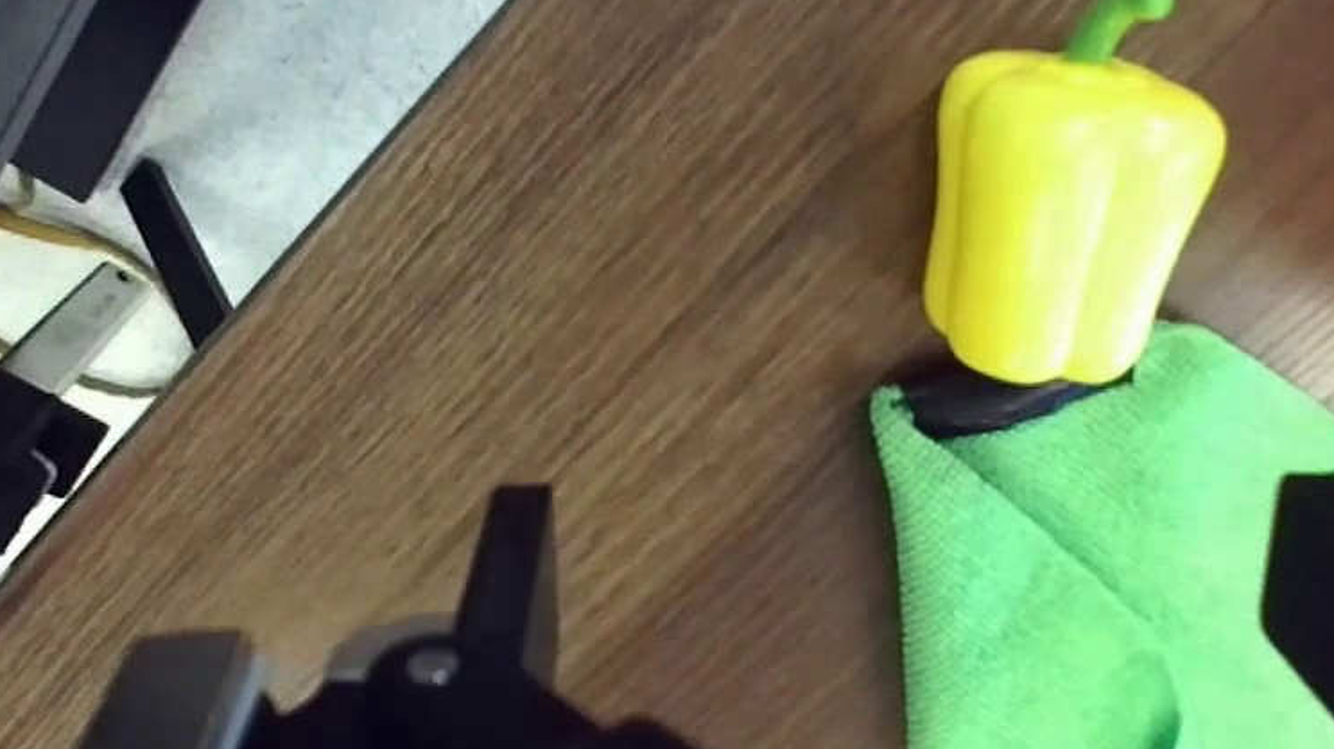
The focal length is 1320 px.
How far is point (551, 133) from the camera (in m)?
0.248
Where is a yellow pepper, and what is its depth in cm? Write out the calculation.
Location: (1074, 212)
Opposite edges: (1061, 380), (1092, 5)
Span in pixels = √((1092 - 1061)² + (380 - 5)²) = 376 px
True span ≈ 7.0 cm
Depth = focal length × true span / span in pixels = 1320 × 7.0 / 376 = 24.6 cm
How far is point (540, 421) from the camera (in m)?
0.269
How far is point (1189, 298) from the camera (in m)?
0.276
